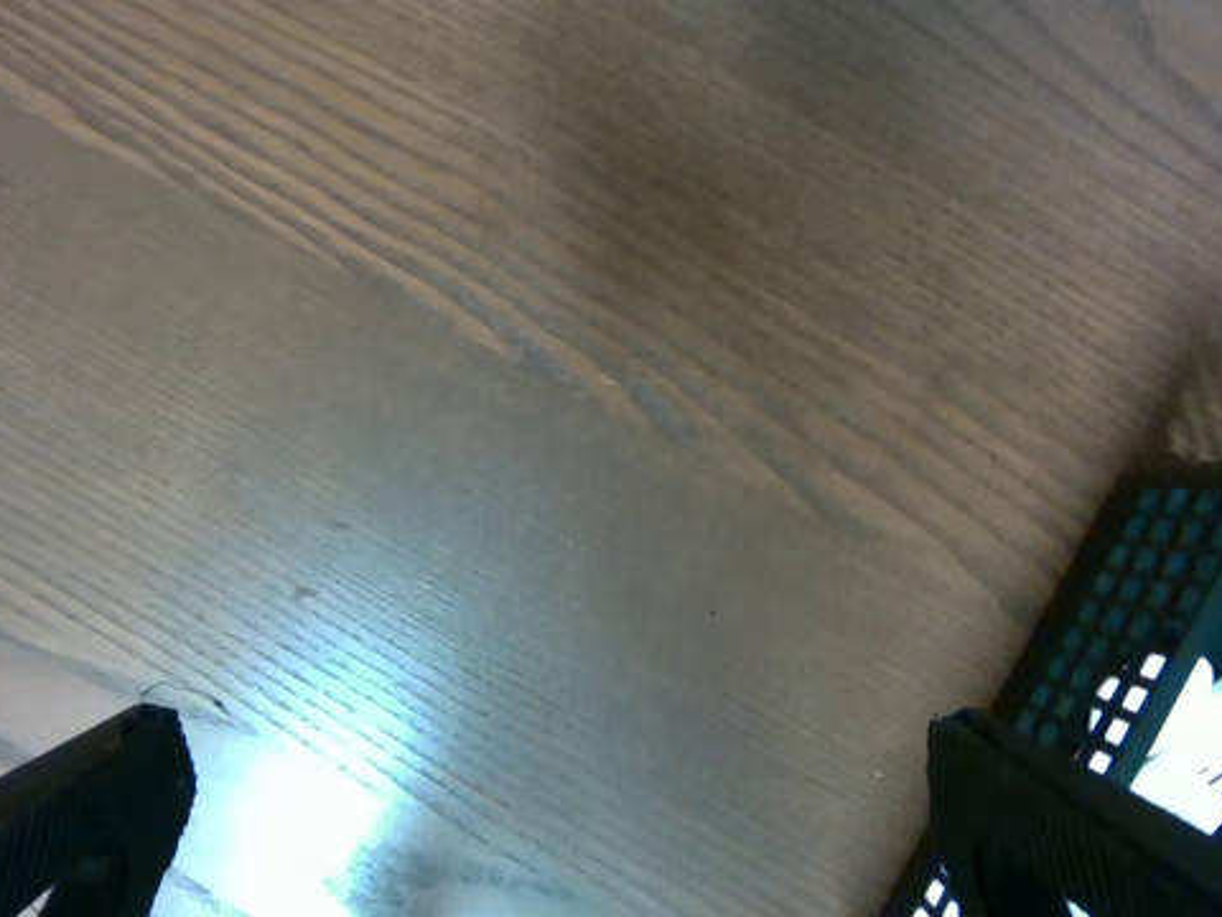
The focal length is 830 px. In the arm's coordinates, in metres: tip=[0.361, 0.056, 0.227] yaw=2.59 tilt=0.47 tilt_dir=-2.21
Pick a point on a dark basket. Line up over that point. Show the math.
Dark basket: pixel (1210, 564)
Spot straight below the gripper: (518, 551)
Gap right in the image ~ 0.225 m
Gap up in the image ~ 0.004 m
Image right, in the arm's axes = (cos(yaw), sin(yaw)) = (cos(2.59), sin(2.59)) = (-0.852, 0.524)
Image up, in the arm's axes = (-sin(yaw), cos(yaw)) = (-0.524, -0.852)
Move = gap right * image right + gap up * image up = 0.225 * (-0.852, 0.524) + 0.004 * (-0.524, -0.852) = (-0.194, 0.114) m
Goal = tip + move = (0.361, 0.056) + (-0.194, 0.114) = (0.167, 0.170) m
Length of the move = sqrt((-0.194)**2 + 0.114**2) = 0.225 m
Lined up before moving (within 0.02 m)? 0.225 >= 0.02, so no
